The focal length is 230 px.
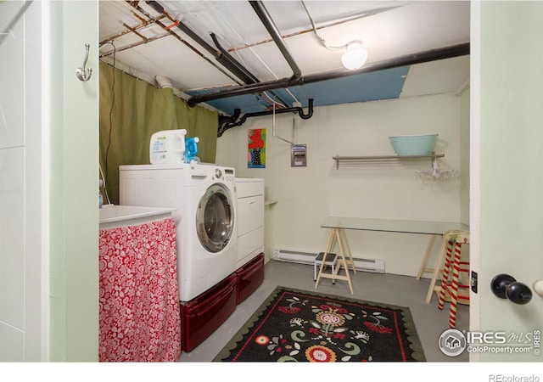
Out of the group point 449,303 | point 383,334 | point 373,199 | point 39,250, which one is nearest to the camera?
point 39,250

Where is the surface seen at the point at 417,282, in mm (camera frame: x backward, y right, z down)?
(-2783, 1759, 1096)

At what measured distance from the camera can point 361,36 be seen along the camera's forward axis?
67.0 inches

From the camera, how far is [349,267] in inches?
124

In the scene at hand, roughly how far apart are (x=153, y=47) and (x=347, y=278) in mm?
2797

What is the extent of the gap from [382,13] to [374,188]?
6.76 feet

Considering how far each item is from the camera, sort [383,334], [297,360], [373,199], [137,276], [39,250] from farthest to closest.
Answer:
[373,199]
[383,334]
[297,360]
[137,276]
[39,250]

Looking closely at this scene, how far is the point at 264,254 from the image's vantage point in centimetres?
300

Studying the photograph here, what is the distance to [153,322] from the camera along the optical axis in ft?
4.50

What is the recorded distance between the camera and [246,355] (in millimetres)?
1591

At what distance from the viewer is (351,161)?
3.16 meters

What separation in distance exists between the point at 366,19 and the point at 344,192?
2.08 meters

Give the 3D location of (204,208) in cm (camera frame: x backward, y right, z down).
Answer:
(-178, -51, 13)

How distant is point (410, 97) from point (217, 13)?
8.31 ft

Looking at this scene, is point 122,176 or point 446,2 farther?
point 122,176

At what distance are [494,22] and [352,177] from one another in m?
2.64

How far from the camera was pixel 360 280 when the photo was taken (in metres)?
2.79

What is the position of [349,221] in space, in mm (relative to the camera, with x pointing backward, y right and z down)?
(-2961, 1003, 396)

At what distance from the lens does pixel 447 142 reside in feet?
9.14

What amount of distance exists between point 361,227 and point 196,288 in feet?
6.33

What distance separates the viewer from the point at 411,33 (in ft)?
5.40

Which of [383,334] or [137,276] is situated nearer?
[137,276]

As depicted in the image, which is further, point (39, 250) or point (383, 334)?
point (383, 334)
